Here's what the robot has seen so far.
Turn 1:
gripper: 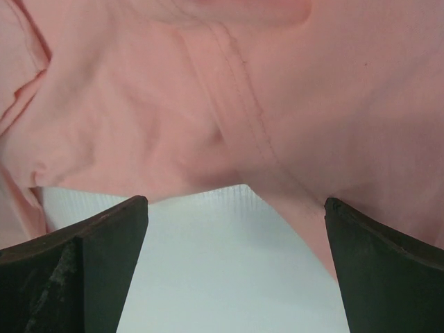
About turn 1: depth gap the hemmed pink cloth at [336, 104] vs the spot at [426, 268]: 7.6 centimetres.
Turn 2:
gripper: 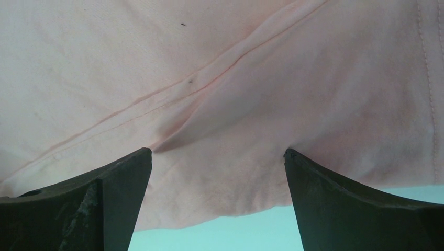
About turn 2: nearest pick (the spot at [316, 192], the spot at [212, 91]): The spot at [316, 192].
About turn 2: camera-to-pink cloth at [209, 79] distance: 14.2 centimetres.
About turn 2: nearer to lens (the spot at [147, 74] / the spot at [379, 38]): The spot at [379, 38].
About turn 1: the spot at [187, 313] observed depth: 25.0 centimetres.
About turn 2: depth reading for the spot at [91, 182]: 8.6 centimetres.
